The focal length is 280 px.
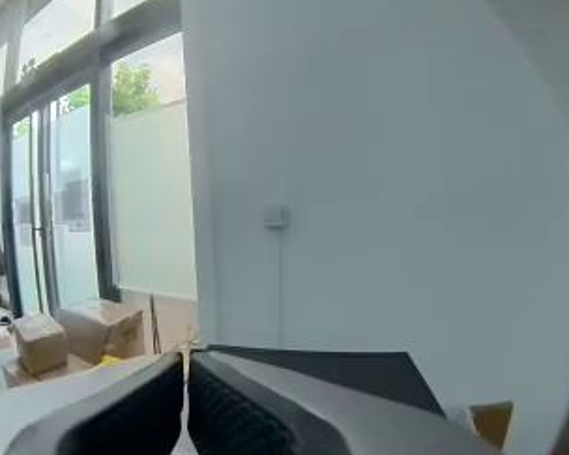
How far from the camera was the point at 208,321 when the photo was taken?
49.77 inches

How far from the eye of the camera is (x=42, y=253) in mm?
1871

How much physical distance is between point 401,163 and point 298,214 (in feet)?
1.397

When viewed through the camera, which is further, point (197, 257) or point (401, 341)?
point (197, 257)

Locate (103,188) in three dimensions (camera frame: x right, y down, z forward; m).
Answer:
(-1.250, -0.273, 1.686)

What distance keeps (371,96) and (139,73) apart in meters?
1.515

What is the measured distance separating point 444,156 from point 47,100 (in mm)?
2863

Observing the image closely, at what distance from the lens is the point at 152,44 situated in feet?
5.073

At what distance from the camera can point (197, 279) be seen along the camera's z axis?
1.257 meters

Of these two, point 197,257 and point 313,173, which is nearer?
point 313,173

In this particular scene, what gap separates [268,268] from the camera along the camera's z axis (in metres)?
1.188

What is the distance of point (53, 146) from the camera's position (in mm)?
1814

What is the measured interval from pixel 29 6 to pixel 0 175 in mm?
2075

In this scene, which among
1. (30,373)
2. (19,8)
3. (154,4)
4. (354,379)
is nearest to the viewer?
(354,379)

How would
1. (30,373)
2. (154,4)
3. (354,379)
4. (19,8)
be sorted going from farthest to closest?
(19,8) > (154,4) > (30,373) > (354,379)

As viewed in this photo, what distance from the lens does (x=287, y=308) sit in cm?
118.3

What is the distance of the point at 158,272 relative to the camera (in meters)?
1.658

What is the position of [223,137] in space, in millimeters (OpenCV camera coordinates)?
(-252, -394, 1176)

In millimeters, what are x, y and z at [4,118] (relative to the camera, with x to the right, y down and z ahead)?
(-2897, -1177, 1893)

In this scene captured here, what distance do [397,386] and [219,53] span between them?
1384mm

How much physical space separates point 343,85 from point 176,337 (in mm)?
1670

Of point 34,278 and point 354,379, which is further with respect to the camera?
point 34,278

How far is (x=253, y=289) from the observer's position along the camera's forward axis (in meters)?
1.208
